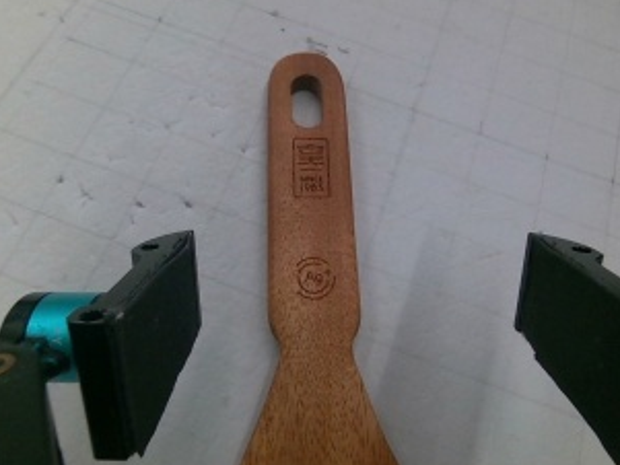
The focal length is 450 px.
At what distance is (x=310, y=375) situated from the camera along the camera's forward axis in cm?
11.6

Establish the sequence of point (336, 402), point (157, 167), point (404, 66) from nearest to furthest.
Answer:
1. point (336, 402)
2. point (157, 167)
3. point (404, 66)

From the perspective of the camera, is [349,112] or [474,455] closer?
[474,455]

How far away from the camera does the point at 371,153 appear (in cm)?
14.7

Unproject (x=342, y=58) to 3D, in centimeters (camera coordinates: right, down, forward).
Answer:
(1.2, -6.2, 15.9)

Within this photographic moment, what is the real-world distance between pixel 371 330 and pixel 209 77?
99 mm

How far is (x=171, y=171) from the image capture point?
0.456 ft

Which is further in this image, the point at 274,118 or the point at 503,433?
the point at 274,118

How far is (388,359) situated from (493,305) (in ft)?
0.12

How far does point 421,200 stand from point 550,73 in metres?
0.08

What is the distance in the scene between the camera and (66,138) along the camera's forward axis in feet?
0.46

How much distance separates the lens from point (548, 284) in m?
0.09

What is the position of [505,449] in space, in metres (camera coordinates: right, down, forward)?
(0.053, 0.059, 0.119)

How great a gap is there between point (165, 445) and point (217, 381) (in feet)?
0.06

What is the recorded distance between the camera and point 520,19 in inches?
6.79

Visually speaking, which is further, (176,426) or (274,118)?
(274,118)

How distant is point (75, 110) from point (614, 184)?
7.12 inches

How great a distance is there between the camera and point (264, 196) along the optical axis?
0.455 ft

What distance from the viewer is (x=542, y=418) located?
0.402 ft

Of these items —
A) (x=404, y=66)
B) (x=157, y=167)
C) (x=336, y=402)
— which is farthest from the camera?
(x=404, y=66)

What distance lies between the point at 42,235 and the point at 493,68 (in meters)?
0.16

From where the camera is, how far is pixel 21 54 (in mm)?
149

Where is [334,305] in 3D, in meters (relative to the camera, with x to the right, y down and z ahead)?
(0.007, 0.020, 0.122)
